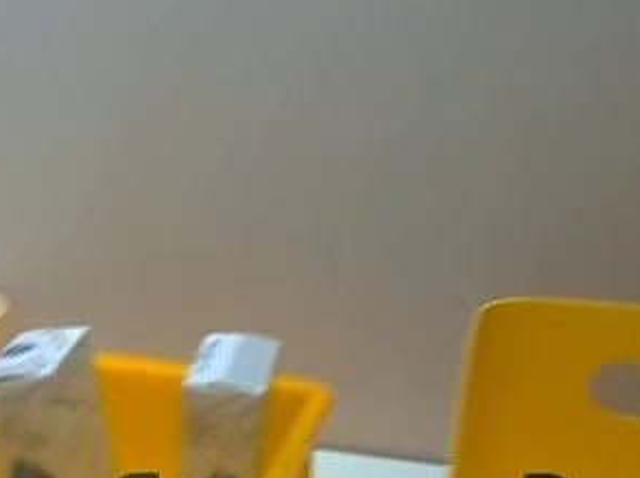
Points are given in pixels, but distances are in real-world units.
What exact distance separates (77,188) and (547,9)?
280mm

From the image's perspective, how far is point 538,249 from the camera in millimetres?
469

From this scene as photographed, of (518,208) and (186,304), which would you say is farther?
(186,304)

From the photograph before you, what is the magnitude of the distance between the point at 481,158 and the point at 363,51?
8.4 cm

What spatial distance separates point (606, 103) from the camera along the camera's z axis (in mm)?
445

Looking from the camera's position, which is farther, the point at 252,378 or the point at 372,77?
the point at 372,77

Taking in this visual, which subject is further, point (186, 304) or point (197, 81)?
point (186, 304)

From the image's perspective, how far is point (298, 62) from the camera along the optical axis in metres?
0.47

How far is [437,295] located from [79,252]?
8.60 inches

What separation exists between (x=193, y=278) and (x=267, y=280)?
1.81 inches

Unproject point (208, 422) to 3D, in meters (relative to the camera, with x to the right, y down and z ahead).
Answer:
(-0.047, 0.078, 0.358)

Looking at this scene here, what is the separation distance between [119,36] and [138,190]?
0.09 metres

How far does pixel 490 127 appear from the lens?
45.9 centimetres

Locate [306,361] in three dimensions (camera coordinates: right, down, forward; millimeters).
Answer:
(-8, 74, 512)

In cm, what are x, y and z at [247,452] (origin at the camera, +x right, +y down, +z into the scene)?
(-3.1, 9.2, 35.9)

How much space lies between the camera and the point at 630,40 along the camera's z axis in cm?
43.6

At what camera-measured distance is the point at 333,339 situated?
0.51 meters

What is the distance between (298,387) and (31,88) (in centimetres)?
23.7

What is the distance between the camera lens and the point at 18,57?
0.50 m

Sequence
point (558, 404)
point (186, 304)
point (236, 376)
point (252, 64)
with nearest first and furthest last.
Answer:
point (236, 376), point (558, 404), point (252, 64), point (186, 304)

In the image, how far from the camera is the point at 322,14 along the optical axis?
1.517 feet

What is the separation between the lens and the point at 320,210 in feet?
1.60

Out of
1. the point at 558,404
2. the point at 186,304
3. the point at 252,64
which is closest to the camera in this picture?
the point at 558,404
